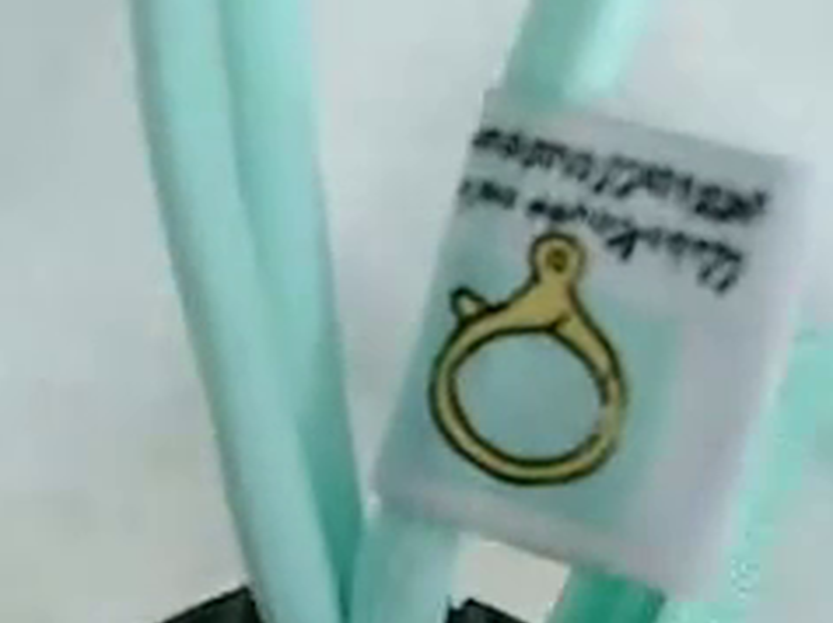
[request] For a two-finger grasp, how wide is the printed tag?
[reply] Around 0.025 metres
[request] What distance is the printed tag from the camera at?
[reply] Around 0.108 metres
